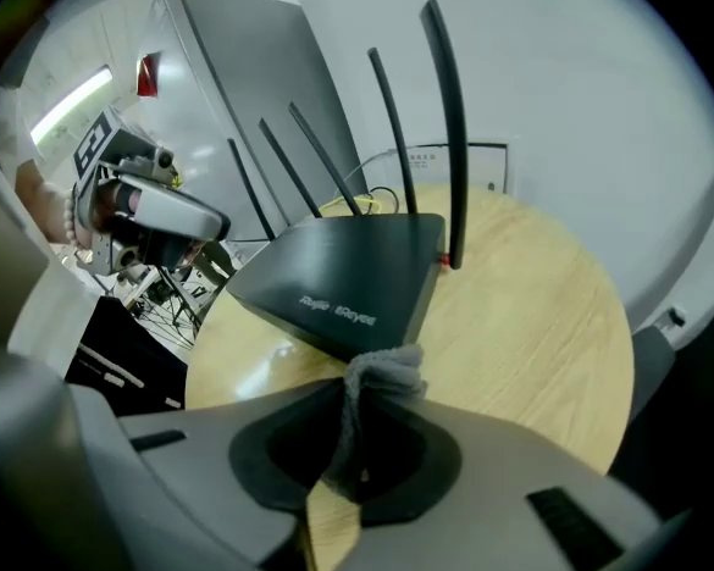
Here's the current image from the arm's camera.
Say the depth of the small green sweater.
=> not found
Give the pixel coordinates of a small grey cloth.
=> (386, 370)
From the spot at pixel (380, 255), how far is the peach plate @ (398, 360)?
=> no peach plate in this image
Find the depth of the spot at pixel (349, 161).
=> 69.1 cm
